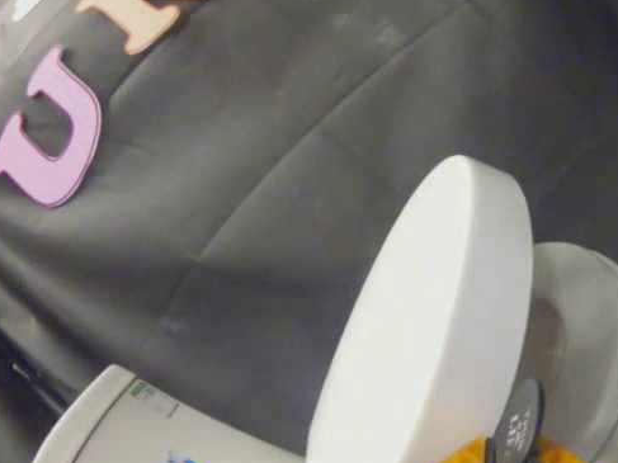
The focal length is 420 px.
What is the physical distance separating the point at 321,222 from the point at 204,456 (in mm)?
463

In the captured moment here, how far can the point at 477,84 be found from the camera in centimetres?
64.4

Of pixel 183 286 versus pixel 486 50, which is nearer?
pixel 486 50

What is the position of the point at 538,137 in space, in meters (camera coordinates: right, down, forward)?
(0.389, -0.206, 0.646)

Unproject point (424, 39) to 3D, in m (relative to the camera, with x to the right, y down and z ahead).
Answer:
(0.160, -0.389, 0.649)

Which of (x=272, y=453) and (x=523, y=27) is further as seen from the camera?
(x=523, y=27)

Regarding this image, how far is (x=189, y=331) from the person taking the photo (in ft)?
2.664

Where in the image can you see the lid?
(424, 343)

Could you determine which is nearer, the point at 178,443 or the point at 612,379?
the point at 612,379

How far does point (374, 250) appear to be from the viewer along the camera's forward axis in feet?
2.381

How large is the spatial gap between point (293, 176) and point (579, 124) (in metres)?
0.530

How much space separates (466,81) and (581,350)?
0.587 m

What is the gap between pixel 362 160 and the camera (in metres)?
0.703

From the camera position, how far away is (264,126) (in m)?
0.721

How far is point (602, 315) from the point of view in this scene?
0.705ft

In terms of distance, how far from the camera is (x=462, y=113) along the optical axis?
2.158 feet

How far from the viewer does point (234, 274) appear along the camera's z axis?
0.774m

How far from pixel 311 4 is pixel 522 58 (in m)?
0.407
